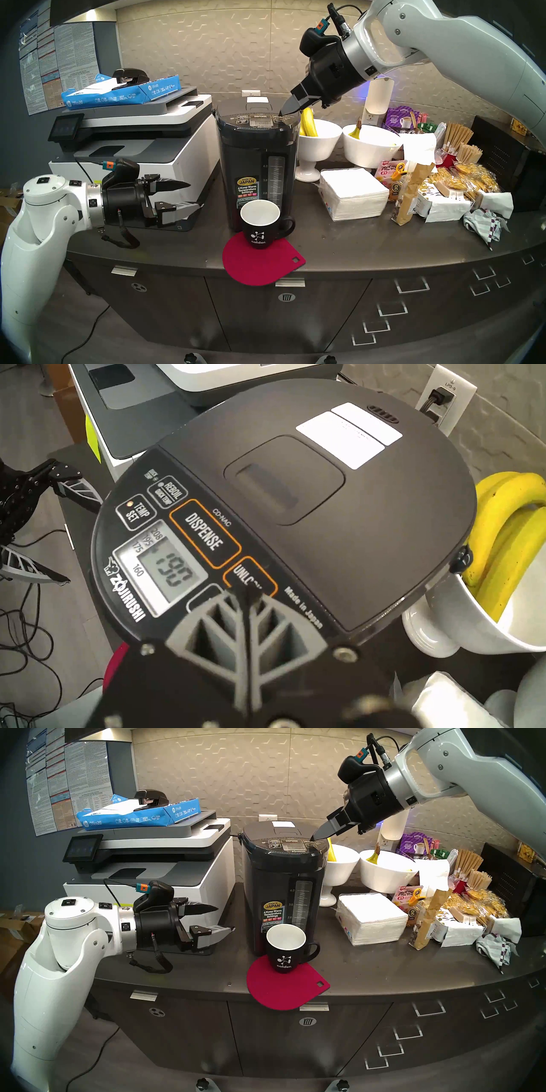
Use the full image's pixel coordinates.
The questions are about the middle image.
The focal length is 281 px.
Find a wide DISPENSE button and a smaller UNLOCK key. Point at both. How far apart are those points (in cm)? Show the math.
Wide DISPENSE button: pixel (204, 533), depth ≈ 14.6 cm
Smaller UNLOCK key: pixel (248, 577), depth ≈ 13.4 cm
Difference across the image ≈ 3.0 cm
Depth difference = 14.6 − 13.4 = 1.2 cm
Distance = √(difference across the image² + depth difference²) = √(3.0² + 1.2²) = 3.2 cm
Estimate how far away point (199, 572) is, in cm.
13.5
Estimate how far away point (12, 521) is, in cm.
28.9
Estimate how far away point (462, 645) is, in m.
0.330
